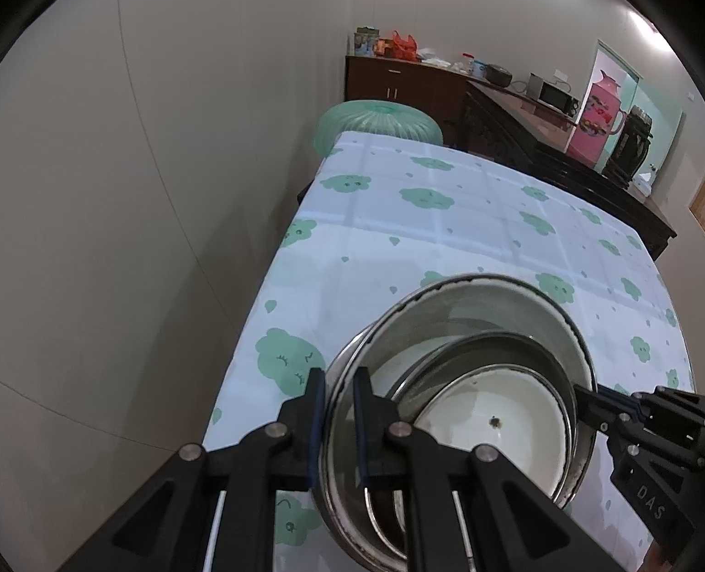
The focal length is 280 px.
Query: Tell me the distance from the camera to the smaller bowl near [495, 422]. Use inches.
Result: 4.9 inches.
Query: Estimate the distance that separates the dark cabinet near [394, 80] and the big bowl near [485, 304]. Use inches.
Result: 100.0 inches.
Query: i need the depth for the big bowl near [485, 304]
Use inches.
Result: 5.5 inches.
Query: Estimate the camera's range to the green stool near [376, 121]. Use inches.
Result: 36.7 inches.
